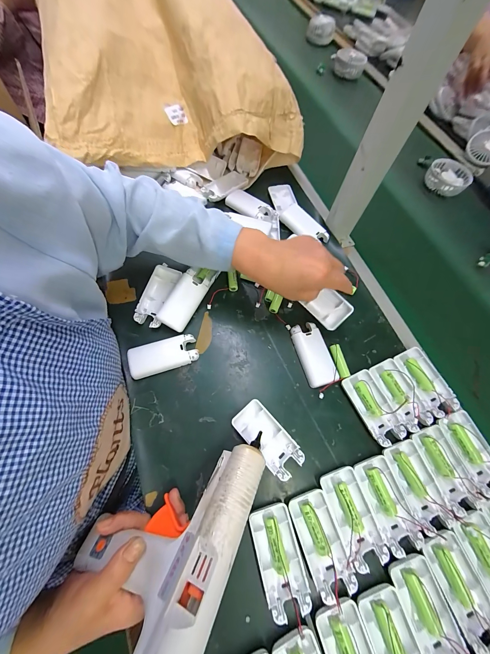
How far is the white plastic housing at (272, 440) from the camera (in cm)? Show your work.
Opposite edges: (236, 414), (291, 476)
True span ~ 10.6 cm
Span in pixels = sqrt((291 - 236)**2 + (476 - 414)**2) = 83 px
Focal length ~ 250 px
Depth = focal length * true span / span in pixels = 250 * 10.6 / 83 = 31.9 cm
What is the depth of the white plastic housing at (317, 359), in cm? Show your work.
Opposite edges: (297, 324), (322, 387)
True span ~ 9.9 cm
Span in pixels = sqrt((322 - 297)**2 + (387 - 324)**2) = 68 px
Depth = focal length * true span / span in pixels = 250 * 9.9 / 68 = 36.4 cm
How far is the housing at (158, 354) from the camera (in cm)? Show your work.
Opposite edges: (129, 369), (197, 350)
True span ~ 10.1 cm
Span in pixels = sqrt((197 - 129)**2 + (369 - 350)**2) = 71 px
Depth = focal length * true span / span in pixels = 250 * 10.1 / 71 = 35.6 cm
